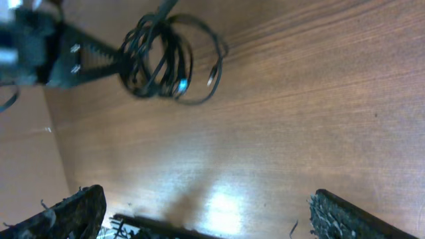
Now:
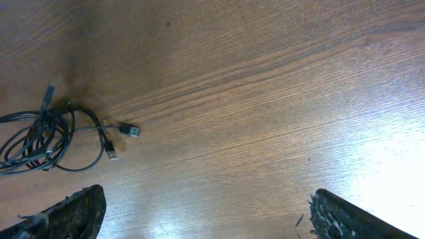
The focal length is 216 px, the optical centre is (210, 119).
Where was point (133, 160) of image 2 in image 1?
[200, 100]
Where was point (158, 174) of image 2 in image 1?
[218, 115]
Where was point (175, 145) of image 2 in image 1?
[236, 89]
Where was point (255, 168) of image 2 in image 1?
[311, 119]
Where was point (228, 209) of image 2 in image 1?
[277, 158]
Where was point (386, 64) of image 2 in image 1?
out of view
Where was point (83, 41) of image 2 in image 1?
out of view
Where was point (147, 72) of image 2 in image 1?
[221, 19]
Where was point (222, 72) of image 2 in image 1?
[290, 16]
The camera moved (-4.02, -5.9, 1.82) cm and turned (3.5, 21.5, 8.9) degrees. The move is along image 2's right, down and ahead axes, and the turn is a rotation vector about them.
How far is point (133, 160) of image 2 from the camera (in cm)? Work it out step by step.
In image 1: (200, 100)
Lens distortion: small
With the camera's turn undone = (200, 100) rotated by (-3.5, -21.5, -8.9) degrees = (112, 121)
Disparity in y = 121 - 160 = -39 px
Pixels from centre = 121 - 119 = 2 px
Depth = (focal length × move down - pixels from centre × move ahead) / disparity = (216 × (-5.9) - 2 × 1.82) / (-39) = (-1274.4 - 3.64) / (-39) = -1278.04 / (-39) = 32.8 cm
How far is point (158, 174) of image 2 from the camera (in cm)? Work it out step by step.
In image 1: (218, 115)
Lens distortion: small
With the camera's turn undone = (218, 115) rotated by (-3.5, -21.5, -8.9) degrees = (135, 134)
Disparity in y = 134 - 174 = -40 px
Pixels from centre = 134 - 119 = 15 px
Depth = (focal length × move down - pixels from centre × move ahead) / disparity = (216 × (-5.9) - 15 × 1.82) / (-40) = (-1274.4 - 27.3) / (-40) = -1301.7 / (-40) = 32.5 cm
